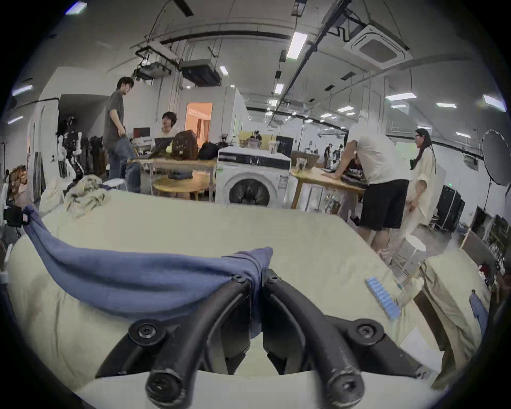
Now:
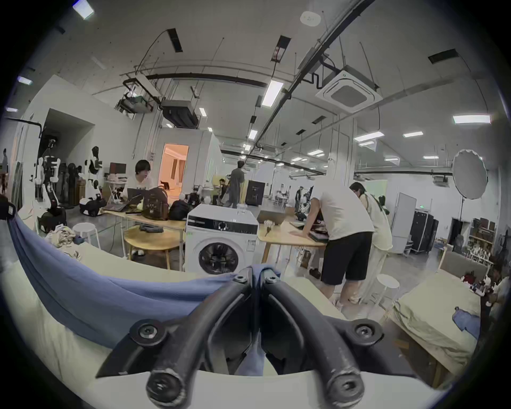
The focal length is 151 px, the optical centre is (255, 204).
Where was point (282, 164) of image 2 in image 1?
[310, 121]
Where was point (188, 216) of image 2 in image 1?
[219, 153]
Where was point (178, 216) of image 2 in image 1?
[208, 155]
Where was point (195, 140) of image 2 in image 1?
[218, 96]
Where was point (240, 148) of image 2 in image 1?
[266, 104]
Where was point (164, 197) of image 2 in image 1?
[193, 138]
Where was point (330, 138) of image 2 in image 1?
[360, 94]
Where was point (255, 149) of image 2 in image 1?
[282, 104]
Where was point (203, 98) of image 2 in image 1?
[223, 56]
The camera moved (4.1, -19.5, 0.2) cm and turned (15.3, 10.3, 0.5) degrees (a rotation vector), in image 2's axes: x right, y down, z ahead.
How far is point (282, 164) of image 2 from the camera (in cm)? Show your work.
In image 1: (310, 121)
Lens distortion: too large to triangulate
Depth ~ 798.4 cm
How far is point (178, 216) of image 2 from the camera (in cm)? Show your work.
In image 1: (208, 155)
Lens distortion: too large to triangulate
Depth ~ 124.1 cm
